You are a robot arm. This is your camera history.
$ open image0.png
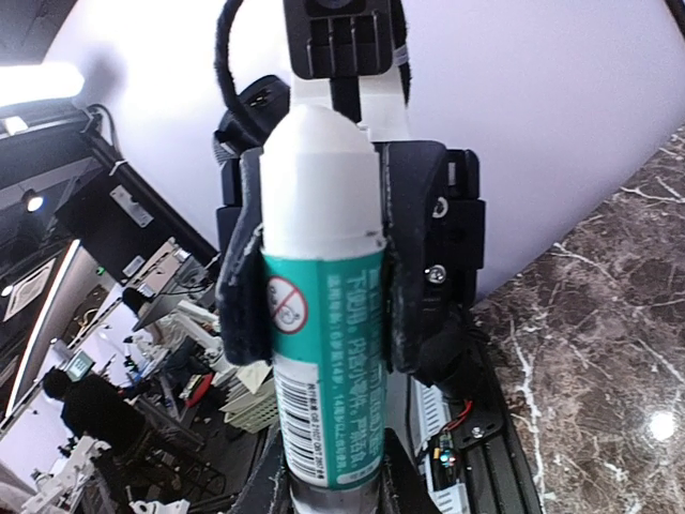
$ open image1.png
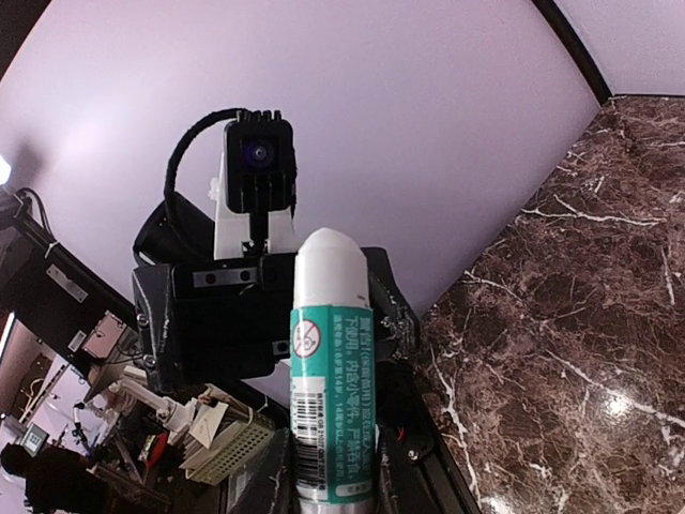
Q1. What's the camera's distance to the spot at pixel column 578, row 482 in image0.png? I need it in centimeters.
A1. about 26 centimetres

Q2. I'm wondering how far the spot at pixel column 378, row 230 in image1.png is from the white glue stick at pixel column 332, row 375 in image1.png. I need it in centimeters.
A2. about 57 centimetres

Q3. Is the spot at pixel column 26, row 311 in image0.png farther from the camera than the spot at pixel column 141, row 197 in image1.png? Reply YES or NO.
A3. YES

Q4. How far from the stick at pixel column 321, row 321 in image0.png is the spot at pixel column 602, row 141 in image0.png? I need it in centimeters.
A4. about 67 centimetres

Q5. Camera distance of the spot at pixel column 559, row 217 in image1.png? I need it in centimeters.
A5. about 53 centimetres

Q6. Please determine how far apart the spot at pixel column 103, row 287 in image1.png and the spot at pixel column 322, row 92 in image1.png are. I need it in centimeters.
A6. about 53 centimetres

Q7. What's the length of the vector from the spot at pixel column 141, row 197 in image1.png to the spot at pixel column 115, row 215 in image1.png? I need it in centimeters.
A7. about 6 centimetres

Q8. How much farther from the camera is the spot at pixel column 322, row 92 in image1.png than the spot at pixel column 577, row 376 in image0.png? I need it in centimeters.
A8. 21 centimetres

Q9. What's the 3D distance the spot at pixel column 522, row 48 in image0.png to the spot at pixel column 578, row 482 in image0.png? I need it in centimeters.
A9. about 59 centimetres

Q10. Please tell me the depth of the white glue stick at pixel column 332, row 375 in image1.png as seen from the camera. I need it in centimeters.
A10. about 9 centimetres

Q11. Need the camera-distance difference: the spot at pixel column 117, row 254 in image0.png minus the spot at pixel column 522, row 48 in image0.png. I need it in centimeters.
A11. about 22 centimetres

